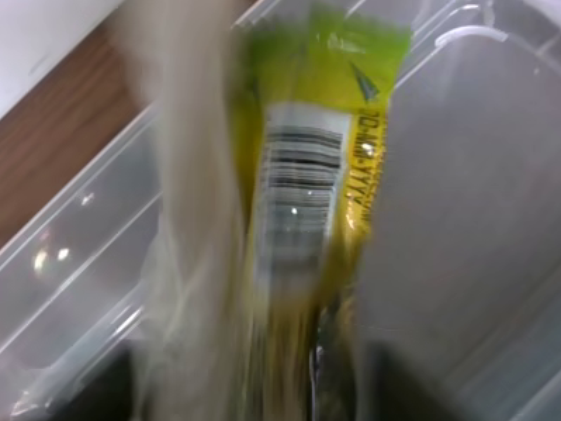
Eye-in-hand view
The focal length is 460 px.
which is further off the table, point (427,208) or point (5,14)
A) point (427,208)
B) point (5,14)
B

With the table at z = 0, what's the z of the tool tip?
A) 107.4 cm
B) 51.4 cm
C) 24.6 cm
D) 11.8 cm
D

